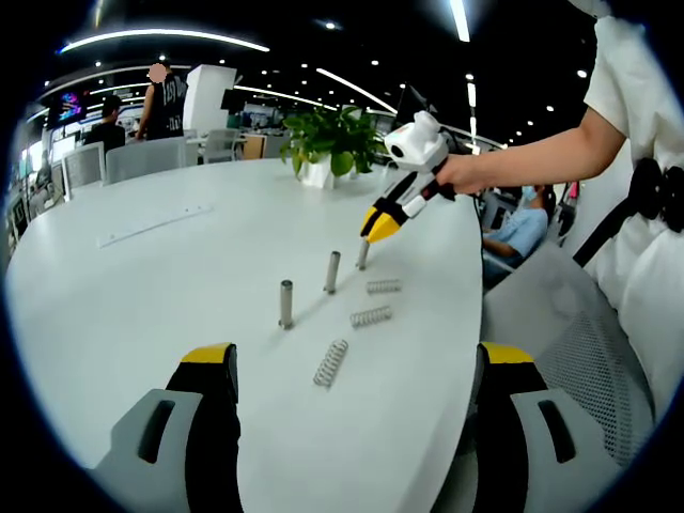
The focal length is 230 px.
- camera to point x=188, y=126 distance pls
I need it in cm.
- About 375.8cm.
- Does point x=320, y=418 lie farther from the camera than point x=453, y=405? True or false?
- False
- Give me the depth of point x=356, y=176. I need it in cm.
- 105.4cm or so.
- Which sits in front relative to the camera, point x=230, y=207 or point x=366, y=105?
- Point x=230, y=207 is the nearer one.
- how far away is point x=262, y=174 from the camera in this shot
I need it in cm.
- Roughly 82.4cm.
